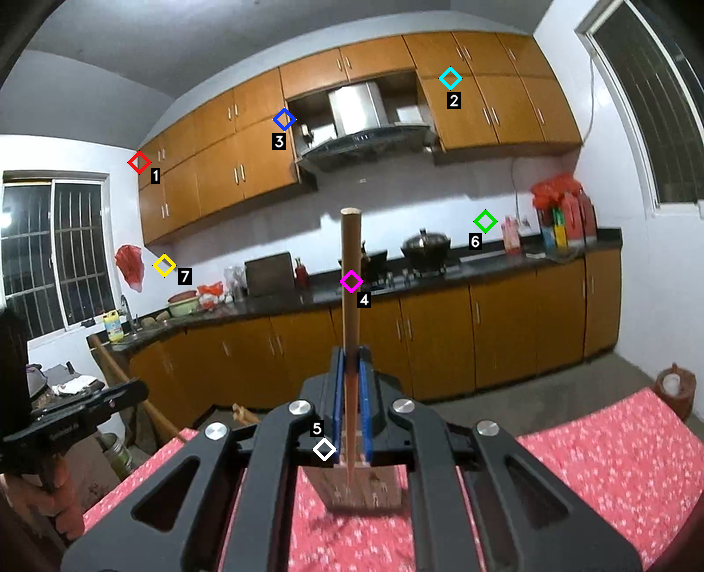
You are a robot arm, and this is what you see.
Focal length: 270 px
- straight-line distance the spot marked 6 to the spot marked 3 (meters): 1.59
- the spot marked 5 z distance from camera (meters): 0.06
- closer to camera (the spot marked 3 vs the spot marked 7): spot marked 3
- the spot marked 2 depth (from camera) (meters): 1.30
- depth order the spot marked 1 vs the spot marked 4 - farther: spot marked 1
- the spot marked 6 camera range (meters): 1.78
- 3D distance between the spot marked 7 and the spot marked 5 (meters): 2.87
